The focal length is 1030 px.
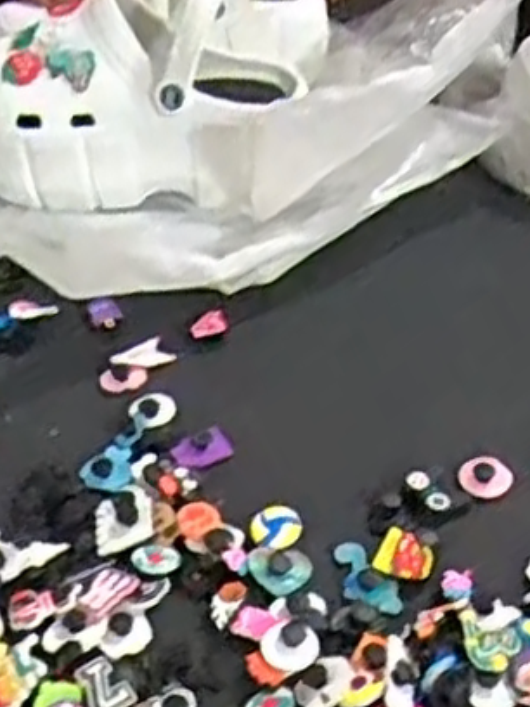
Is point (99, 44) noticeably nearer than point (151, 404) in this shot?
No

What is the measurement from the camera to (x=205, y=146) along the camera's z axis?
0.689 m

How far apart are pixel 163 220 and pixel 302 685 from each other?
37.1 cm

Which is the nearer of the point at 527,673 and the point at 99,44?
the point at 527,673

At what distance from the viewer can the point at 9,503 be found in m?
0.524

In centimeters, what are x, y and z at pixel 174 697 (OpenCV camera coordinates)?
(-3.9, 14.6, 42.6)

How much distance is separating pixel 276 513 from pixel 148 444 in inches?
3.46

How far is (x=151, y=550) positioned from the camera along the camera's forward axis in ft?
1.606

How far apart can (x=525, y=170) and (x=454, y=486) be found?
0.939 ft

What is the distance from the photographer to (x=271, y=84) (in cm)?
71.2

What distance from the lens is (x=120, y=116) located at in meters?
0.689

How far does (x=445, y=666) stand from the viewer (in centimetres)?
41.7

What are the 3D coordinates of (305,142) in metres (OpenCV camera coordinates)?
(0.027, -0.131, 0.681)

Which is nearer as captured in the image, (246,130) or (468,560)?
(468,560)

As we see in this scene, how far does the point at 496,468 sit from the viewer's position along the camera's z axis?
1.686ft

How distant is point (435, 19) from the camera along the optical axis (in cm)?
70.2

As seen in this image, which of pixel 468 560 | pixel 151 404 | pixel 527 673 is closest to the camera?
pixel 527 673

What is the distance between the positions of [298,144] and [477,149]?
0.374 feet

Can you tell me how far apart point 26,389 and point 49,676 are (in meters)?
0.204

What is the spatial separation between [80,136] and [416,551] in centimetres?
36.0

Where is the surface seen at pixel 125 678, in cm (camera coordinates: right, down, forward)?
(-6.0, 13.9, 43.4)

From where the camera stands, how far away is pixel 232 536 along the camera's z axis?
1.618ft

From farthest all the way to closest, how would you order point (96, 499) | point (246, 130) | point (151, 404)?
point (246, 130) > point (151, 404) > point (96, 499)
